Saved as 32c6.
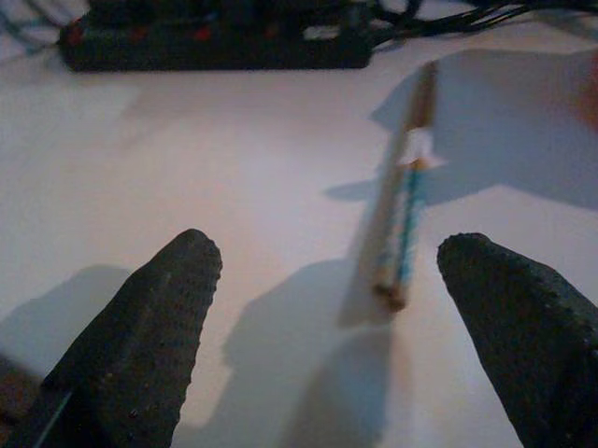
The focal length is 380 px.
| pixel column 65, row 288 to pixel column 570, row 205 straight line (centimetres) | 21.7 |
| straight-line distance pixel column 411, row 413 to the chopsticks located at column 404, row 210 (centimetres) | 8.3 |
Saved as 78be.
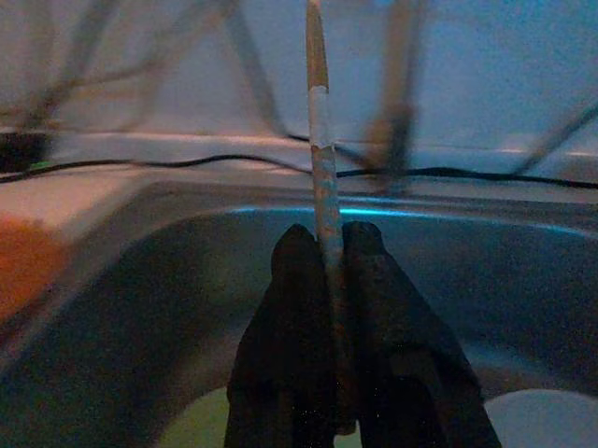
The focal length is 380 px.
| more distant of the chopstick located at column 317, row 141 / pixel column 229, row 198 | pixel column 229, row 198 |
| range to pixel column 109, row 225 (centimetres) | 32.6 |
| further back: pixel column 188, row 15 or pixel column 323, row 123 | pixel column 188, row 15 |
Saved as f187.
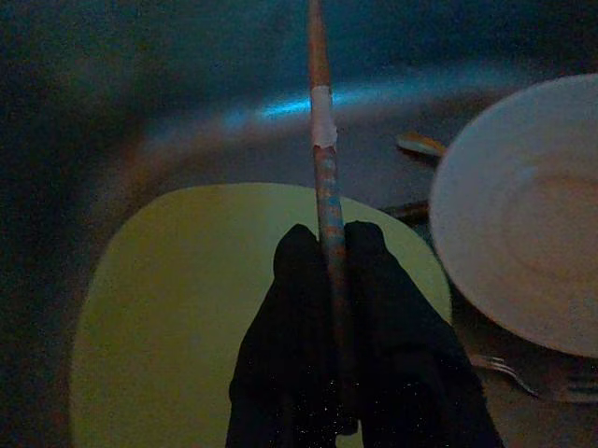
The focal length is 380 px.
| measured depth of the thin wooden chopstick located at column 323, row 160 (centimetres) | 10.7 |
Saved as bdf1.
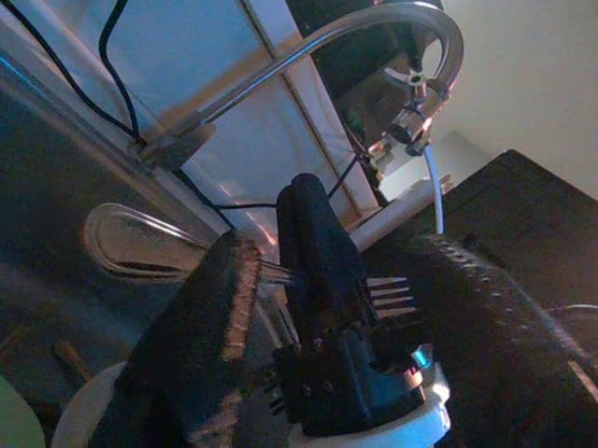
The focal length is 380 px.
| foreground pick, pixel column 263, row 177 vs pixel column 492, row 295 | pixel column 492, row 295 |
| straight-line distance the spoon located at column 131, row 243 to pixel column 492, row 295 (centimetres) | 9.9 |
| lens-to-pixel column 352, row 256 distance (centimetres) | 17.8 |
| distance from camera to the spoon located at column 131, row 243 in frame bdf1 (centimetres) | 11.5 |
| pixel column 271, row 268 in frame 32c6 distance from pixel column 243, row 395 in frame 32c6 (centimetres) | 5.0 |
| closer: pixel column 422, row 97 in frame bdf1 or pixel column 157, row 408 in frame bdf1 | pixel column 157, row 408 in frame bdf1 |
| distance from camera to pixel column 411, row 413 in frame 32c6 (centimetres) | 11.0 |
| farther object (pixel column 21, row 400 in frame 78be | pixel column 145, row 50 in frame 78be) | pixel column 145, row 50 in frame 78be |
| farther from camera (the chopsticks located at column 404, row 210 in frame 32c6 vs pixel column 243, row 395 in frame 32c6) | chopsticks located at column 404, row 210 in frame 32c6 |
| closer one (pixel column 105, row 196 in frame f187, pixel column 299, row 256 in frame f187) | pixel column 299, row 256 in frame f187 |
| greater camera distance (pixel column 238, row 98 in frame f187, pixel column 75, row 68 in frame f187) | pixel column 238, row 98 in frame f187 |
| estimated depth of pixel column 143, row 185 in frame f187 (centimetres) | 28.8 |
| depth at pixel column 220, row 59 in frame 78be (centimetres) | 38.0 |
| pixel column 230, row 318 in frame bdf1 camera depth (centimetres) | 7.4 |
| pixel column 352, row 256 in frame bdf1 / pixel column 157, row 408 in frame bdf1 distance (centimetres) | 12.7 |
